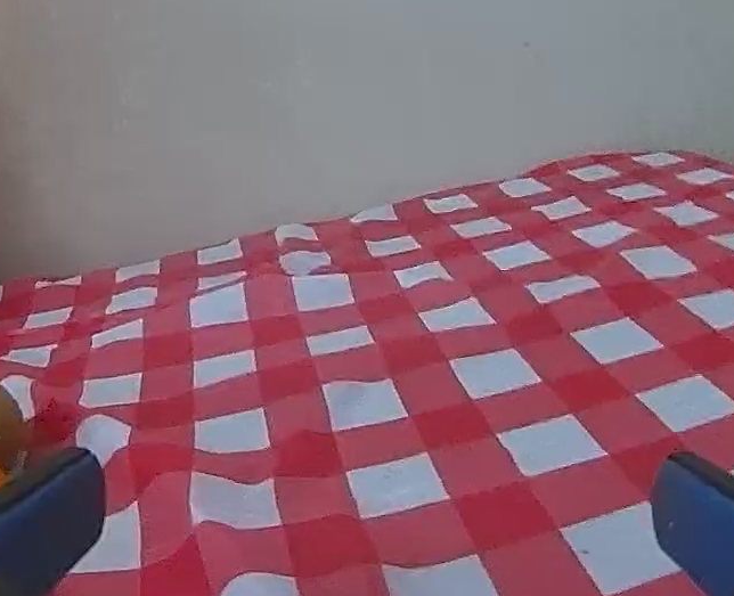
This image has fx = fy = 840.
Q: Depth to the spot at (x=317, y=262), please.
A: 51.1cm
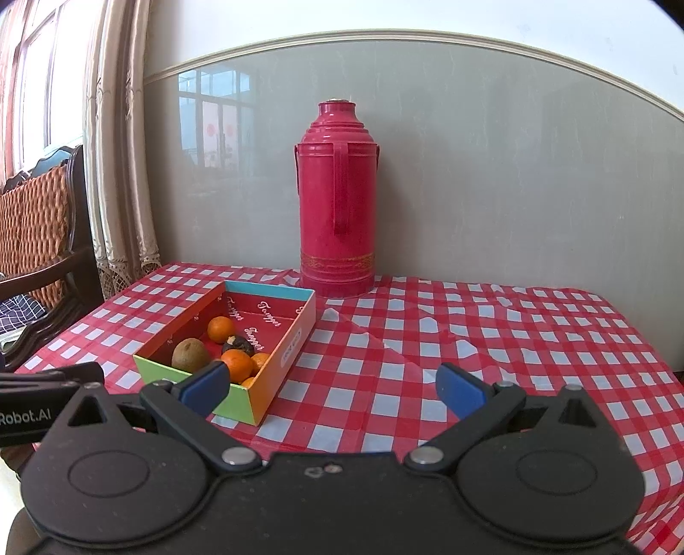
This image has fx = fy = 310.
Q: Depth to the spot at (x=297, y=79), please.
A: 59.1cm
